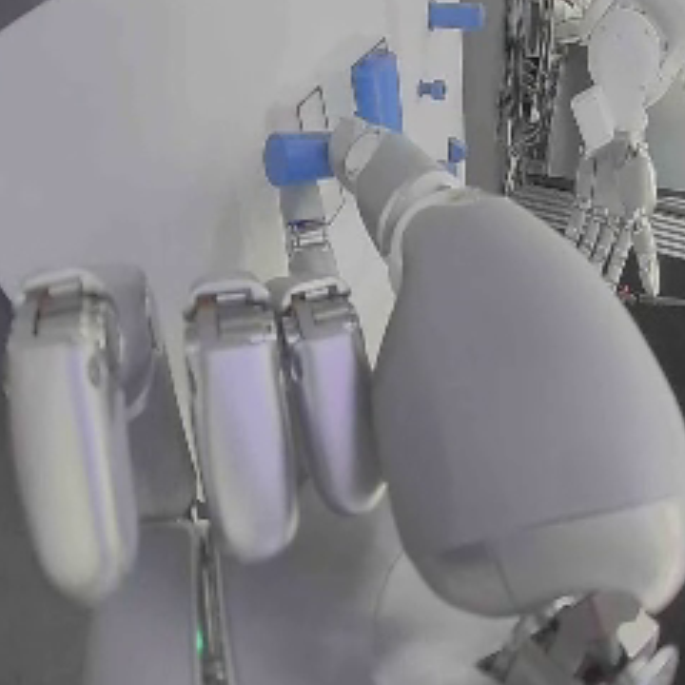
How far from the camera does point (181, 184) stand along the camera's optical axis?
0.124m

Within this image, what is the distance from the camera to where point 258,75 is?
5.36 inches

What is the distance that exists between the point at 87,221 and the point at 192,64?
5.4cm

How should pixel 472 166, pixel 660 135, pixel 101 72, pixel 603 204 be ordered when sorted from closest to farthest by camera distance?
pixel 101 72 → pixel 603 204 → pixel 472 166 → pixel 660 135

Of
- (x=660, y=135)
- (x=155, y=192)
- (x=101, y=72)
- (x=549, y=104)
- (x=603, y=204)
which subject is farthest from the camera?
(x=549, y=104)

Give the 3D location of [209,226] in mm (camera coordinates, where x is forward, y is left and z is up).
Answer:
(139, 51, 33)

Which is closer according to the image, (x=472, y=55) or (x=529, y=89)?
(x=472, y=55)

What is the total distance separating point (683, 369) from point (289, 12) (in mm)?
1251

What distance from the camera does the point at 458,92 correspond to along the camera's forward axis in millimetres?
338

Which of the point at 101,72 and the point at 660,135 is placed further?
the point at 660,135

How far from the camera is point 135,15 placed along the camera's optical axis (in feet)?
0.298

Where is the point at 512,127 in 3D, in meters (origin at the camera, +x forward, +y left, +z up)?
(0.677, -0.345, 0.347)

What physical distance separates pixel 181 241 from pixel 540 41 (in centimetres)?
78.9

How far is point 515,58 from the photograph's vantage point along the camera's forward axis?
22.29 inches

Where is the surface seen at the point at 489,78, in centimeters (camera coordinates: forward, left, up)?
(47.7, -21.3, 30.8)

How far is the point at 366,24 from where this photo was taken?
18.2 cm

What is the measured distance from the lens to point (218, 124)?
129 mm

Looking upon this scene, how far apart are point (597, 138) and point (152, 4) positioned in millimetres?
393

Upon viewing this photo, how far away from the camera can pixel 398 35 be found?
21.1cm

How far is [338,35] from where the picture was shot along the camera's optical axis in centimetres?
16.7

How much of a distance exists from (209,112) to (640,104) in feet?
1.257

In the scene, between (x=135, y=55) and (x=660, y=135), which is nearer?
(x=135, y=55)

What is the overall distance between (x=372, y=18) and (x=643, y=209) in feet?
1.024
